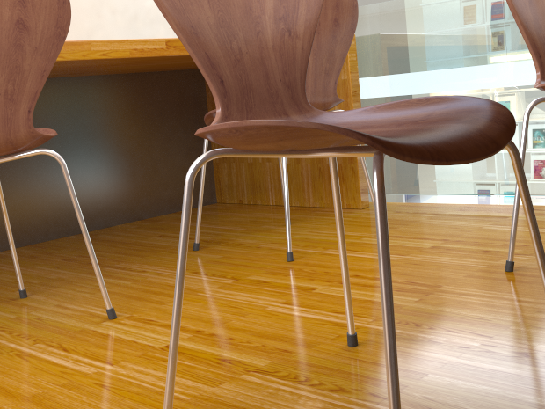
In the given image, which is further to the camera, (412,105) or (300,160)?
(300,160)

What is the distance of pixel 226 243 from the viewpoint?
7.65 ft

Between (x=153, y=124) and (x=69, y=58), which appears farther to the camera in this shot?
(x=153, y=124)

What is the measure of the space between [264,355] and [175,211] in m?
1.80

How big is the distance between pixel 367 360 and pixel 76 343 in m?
0.55

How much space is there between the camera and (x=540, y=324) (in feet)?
4.51

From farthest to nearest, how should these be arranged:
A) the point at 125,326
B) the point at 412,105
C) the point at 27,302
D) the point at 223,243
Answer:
the point at 223,243 > the point at 27,302 > the point at 125,326 > the point at 412,105

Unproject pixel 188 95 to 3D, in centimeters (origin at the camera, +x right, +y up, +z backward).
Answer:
(-34, 44, -309)

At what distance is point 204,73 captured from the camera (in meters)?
1.02

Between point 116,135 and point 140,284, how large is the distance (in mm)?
1077

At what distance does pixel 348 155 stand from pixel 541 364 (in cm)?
46

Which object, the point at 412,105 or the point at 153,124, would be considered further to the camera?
the point at 153,124

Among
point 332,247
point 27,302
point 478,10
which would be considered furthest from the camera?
point 478,10

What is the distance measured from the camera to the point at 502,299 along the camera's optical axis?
1.53 m

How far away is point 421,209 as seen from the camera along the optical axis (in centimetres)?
263

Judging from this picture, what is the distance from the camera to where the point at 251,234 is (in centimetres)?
244

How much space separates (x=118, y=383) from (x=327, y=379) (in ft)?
1.08

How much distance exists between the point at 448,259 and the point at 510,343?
0.62m

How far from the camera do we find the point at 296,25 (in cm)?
116

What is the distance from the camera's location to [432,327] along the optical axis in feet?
4.58

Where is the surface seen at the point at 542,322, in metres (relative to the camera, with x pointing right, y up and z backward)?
(0.46, -0.20, -1.38)

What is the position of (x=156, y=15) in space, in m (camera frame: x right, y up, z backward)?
(-2.05, 3.35, -13.56)

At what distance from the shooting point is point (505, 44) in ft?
8.12
